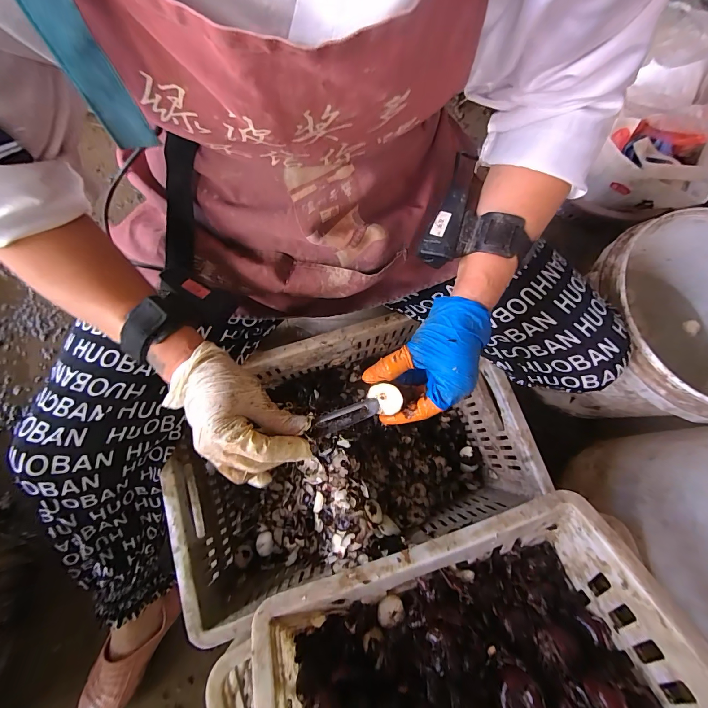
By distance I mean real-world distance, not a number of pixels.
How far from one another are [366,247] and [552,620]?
435 mm

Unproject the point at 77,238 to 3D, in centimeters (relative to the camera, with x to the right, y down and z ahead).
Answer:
(-21.9, -9.2, 27.5)

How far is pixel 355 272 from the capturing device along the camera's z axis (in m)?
0.352

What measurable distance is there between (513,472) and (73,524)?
0.571 m

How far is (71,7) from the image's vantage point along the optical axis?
142 millimetres

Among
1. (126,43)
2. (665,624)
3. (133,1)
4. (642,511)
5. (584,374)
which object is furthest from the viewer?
(642,511)

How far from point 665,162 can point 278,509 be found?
92.3cm

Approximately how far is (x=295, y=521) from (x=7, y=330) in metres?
0.764

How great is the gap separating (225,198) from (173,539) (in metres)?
0.390

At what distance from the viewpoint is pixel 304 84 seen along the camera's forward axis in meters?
0.179

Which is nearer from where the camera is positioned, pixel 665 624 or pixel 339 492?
pixel 665 624

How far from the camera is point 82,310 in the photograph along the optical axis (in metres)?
0.282

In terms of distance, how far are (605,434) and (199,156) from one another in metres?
0.866

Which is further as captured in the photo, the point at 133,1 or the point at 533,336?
the point at 533,336

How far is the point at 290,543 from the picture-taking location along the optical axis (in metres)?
0.532

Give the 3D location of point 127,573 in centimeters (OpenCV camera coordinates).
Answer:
(-31.9, 30.8, 48.8)

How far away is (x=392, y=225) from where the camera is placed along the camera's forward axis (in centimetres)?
34.8

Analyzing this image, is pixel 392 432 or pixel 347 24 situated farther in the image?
pixel 392 432

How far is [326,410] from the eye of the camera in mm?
554

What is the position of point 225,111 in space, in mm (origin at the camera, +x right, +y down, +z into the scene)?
(-74, -141, 202)

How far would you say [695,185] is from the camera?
658 millimetres

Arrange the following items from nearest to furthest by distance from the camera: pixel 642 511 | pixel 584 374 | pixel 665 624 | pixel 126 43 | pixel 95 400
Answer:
pixel 126 43
pixel 665 624
pixel 95 400
pixel 584 374
pixel 642 511

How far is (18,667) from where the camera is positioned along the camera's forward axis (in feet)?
2.025
